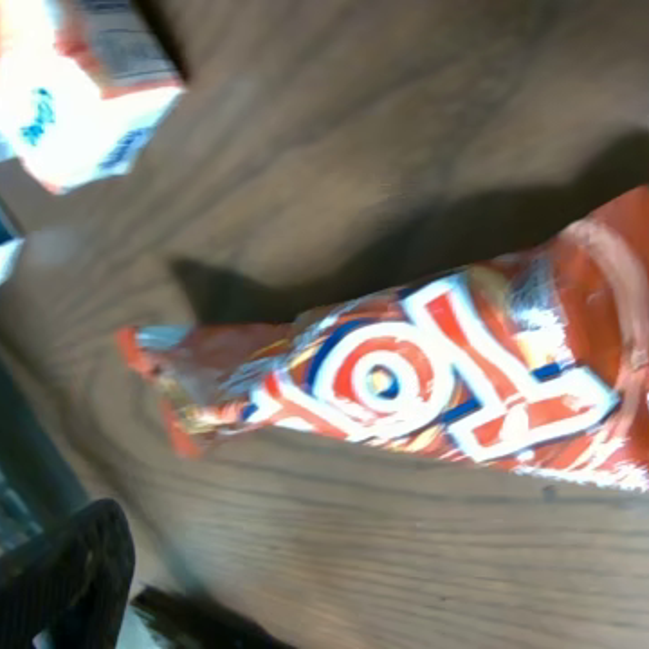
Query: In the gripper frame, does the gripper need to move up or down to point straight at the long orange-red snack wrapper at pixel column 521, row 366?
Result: You'd move up.
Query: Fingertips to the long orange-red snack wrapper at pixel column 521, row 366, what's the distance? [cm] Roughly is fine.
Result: Estimated at 3 centimetres.
